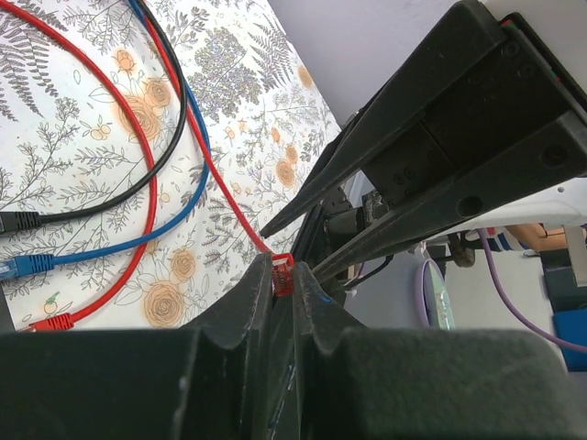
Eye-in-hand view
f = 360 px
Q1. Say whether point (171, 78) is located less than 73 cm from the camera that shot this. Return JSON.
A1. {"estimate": true}

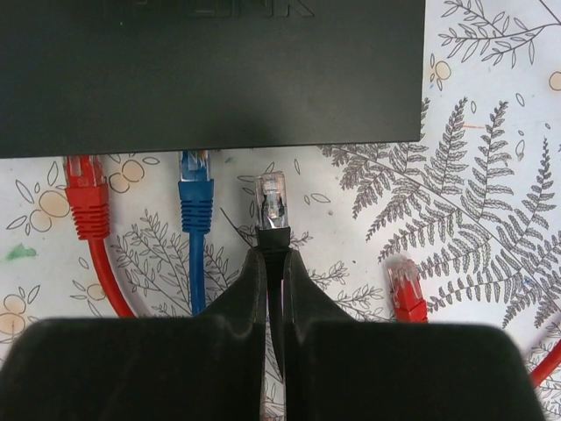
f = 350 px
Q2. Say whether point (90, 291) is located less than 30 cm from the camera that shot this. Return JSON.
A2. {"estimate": true}

